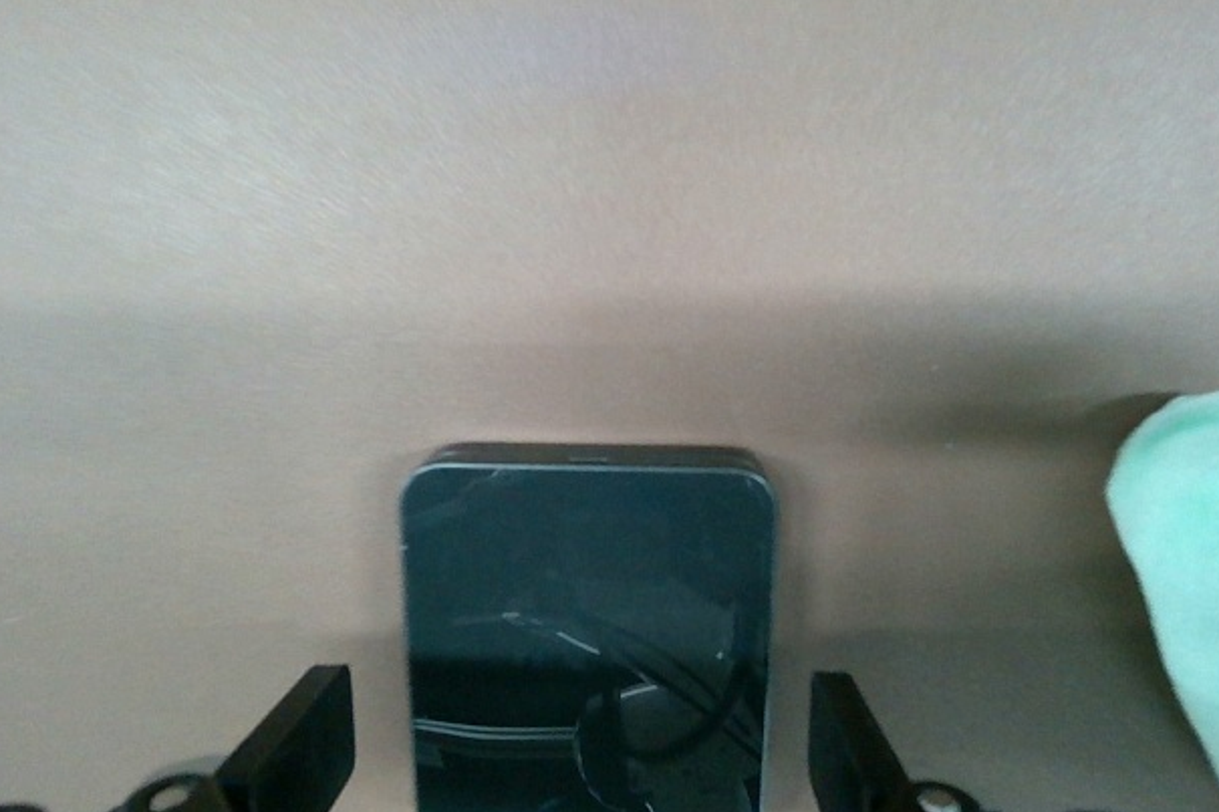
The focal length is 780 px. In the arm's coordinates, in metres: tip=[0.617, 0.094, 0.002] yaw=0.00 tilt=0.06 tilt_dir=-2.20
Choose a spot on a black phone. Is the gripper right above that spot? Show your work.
Black phone: at (587, 647)
Where the gripper would land: (588, 689)
Offset right in the image ≈ 0.001 m
Offset up in the image ≈ 0.015 m
Image right, in the arm's axes = (cos(yaw), sin(yaw)) = (cos(0.00), sin(0.00)) = (1.000, 0.000)
Image up, in the arm's axes = (-sin(yaw), cos(yaw)) = (0.000, 1.000)
Move = offset right · image right + offset up · image up = 0.001 · (1.000, 0.000) + 0.015 · (0.000, 1.000) = (0.001, 0.015) m
New position = tip + move = (0.617, 0.094) + (0.001, 0.015) = (0.618, 0.109) m
Distance to move = √(0.001² + 0.015²) = 0.015 m
Lined up (within 0.02 m)? 0.015 < 0.02, so yes
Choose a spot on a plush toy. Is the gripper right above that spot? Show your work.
Plush toy: at (1207, 565)
Where the gripper would land: (588, 689)
Offset right in the image ≈ 0.106 m
Offset up in the image ≈ 0.038 m
Image right, in the arm's axes = (cos(yaw), sin(yaw)) = (cos(0.00), sin(0.00)) = (1.000, 0.000)
Image up, in the arm's axes = (-sin(yaw), cos(yaw)) = (0.000, 1.000)
Move = offset right · image right + offset up · image up = 0.106 · (1.000, 0.000) + 0.038 · (0.000, 1.000) = (0.106, 0.038) m
New position = tip + move = (0.617, 0.094) + (0.106, 0.038) = (0.723, 0.132) m
Distance to move = √(0.106² + 0.038²) = 0.113 m
Lined up (within 0.02 m)? 0.113 ≥ 0.02, so no
